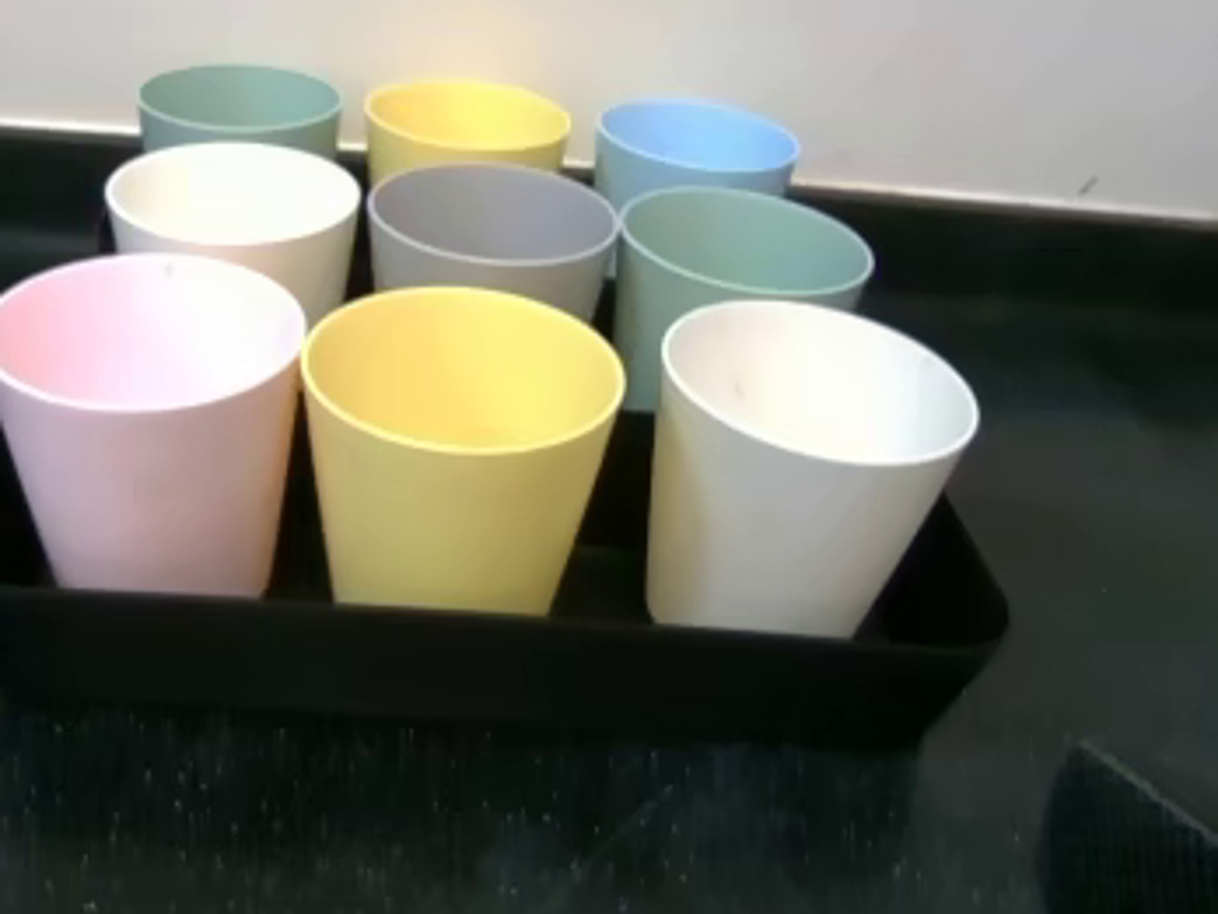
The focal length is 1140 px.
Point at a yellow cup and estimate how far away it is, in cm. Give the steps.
Position in the image: (463, 379)
Edges: (447, 608), (467, 290)
Apparent size = sqrt((467 - 447)^2 + (608 - 290)^2) = 319 px
True size ≈ 8.2 cm
Depth = focal length * true size / apparent size = 1140 * 8.2 / 319 = 29.3 cm
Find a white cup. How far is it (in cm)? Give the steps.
Position in the image: (813, 414)
Edges: (802, 631), (825, 309)
Apparent size = sqrt((825 - 802)^2 + (631 - 309)^2) = 323 px
True size ≈ 8.6 cm
Depth = focal length * true size / apparent size = 1140 * 8.6 / 323 = 30.4 cm
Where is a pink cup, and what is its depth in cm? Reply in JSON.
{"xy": [138, 344], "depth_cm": 30.3}
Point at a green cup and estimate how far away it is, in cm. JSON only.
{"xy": [722, 243], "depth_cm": 36.7}
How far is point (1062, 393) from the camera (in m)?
0.46
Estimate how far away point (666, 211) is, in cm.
36.0
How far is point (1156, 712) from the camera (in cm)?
31.1
